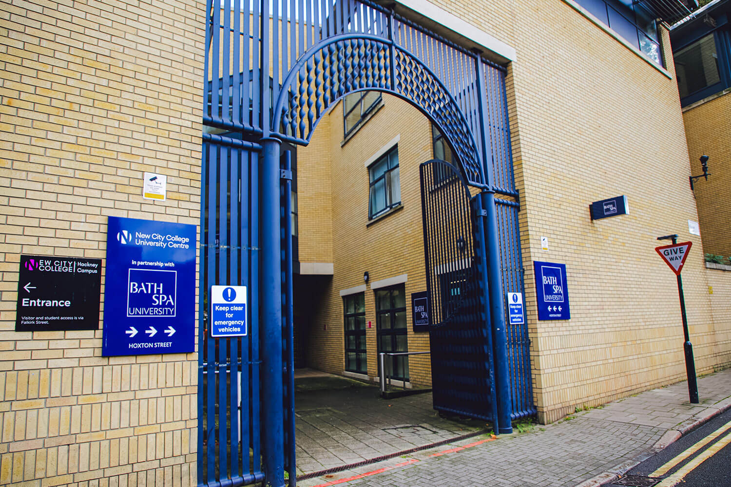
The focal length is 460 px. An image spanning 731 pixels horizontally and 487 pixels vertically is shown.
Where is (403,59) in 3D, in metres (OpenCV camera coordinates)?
(0.57, -2.75, 6.84)

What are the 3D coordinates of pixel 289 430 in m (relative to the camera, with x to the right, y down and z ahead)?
(-0.80, 1.96, 4.82)

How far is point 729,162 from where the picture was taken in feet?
49.3

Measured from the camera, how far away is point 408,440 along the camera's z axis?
6500 mm

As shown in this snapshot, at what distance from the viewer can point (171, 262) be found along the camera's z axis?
4.30 meters

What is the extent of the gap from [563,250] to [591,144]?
2.75 meters

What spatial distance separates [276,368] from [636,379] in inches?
309

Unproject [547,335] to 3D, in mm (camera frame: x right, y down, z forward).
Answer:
(2970, 1499, 7496)

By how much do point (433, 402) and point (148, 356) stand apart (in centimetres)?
540

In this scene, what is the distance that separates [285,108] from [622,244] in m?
7.75

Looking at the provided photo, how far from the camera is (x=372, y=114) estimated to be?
14.4 metres

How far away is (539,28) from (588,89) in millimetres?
1791

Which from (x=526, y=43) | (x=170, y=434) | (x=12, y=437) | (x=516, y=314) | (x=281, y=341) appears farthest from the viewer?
(x=526, y=43)

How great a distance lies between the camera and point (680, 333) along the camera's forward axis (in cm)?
1070

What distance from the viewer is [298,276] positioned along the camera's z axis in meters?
16.8

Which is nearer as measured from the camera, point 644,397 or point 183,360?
point 183,360

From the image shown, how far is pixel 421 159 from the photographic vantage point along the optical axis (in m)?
11.9

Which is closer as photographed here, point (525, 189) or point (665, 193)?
point (525, 189)

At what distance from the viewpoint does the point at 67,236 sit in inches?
152

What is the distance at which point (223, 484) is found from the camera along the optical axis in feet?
14.1

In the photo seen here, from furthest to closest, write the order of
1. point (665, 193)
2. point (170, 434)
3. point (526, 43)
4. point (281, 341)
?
point (665, 193) > point (526, 43) > point (281, 341) > point (170, 434)

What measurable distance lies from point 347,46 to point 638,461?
20.4ft
